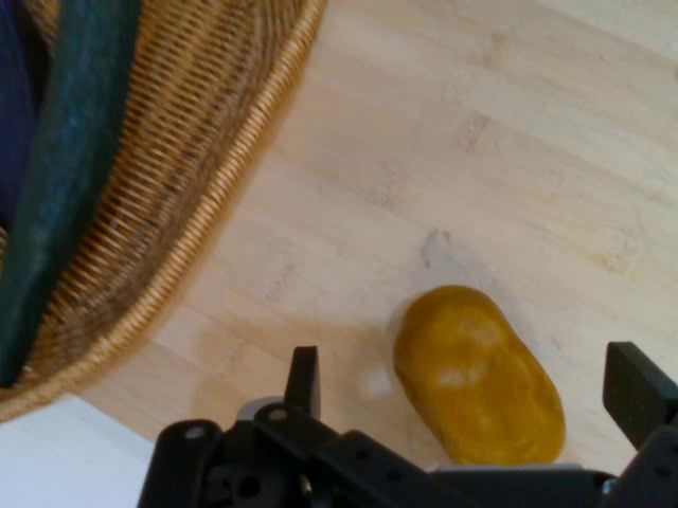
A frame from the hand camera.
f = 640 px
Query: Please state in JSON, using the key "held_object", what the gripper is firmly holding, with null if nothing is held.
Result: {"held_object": null}
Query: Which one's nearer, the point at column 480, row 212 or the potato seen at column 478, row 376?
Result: the potato seen at column 478, row 376
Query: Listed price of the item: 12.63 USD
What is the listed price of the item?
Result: 12.63 USD
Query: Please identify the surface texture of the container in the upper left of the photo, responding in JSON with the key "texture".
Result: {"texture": "woven"}
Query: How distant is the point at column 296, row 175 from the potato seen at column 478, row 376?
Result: around 15.2 centimetres
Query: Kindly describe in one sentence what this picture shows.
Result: The picture shows an open black gripper near a yellow-brown, potato-like object on a light wooden surface, with a wicker basket holding a long dark green item at the upper left.
